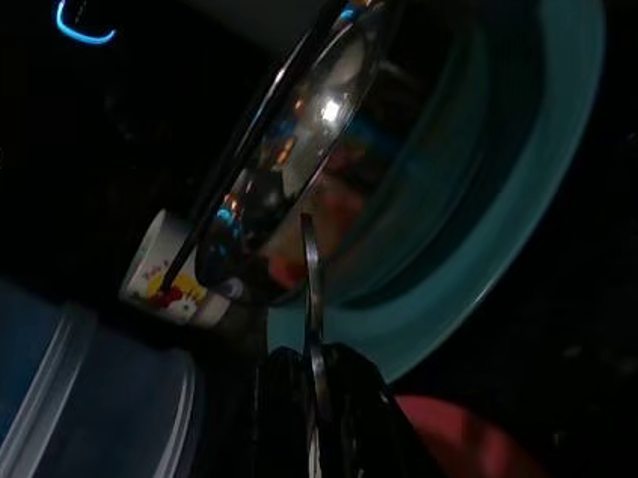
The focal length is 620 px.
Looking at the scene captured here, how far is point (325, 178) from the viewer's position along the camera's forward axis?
0.701ft

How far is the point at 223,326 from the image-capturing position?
0.50 m

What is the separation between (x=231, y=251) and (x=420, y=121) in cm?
11.1

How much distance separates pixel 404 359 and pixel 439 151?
7.7 cm

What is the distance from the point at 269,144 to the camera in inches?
12.87

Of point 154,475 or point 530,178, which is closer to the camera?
point 530,178

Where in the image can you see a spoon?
(311, 356)

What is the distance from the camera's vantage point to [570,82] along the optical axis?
21.9 cm

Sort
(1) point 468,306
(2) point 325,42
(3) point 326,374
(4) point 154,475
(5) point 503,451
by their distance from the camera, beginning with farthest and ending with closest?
1. (4) point 154,475
2. (2) point 325,42
3. (1) point 468,306
4. (5) point 503,451
5. (3) point 326,374

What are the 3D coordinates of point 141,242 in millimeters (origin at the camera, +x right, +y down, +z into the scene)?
(-177, 3, 599)

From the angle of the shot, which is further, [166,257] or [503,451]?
[166,257]

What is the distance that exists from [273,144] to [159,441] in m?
0.25

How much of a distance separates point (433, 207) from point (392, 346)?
0.06m

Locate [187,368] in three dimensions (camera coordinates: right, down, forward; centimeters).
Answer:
(-10.5, 10.4, 48.1)

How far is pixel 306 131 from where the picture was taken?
1.059 feet

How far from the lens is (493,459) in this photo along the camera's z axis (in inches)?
6.28

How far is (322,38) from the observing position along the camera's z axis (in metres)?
0.31

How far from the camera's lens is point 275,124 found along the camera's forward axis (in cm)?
32.6
